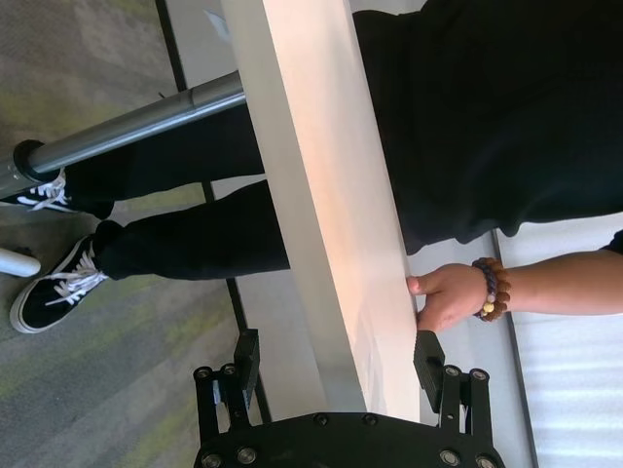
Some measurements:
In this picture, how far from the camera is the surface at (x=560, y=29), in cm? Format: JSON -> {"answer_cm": 41.2}
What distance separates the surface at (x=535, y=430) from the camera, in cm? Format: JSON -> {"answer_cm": 128.4}
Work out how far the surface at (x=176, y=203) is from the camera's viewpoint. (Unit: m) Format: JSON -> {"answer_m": 1.339}
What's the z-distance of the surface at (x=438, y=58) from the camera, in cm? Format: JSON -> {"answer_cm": 48.1}
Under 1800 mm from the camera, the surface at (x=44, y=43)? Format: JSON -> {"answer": true}
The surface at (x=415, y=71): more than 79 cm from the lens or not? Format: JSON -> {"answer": false}
